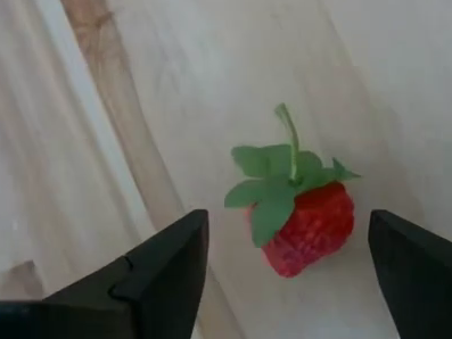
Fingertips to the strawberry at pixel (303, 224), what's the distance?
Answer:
0.2 in
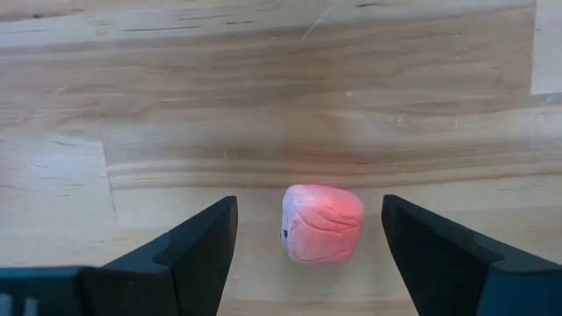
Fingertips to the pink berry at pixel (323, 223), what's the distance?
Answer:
0.5 in
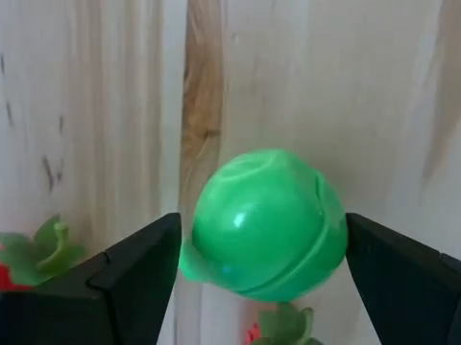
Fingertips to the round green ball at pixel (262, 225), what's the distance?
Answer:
0.9 in
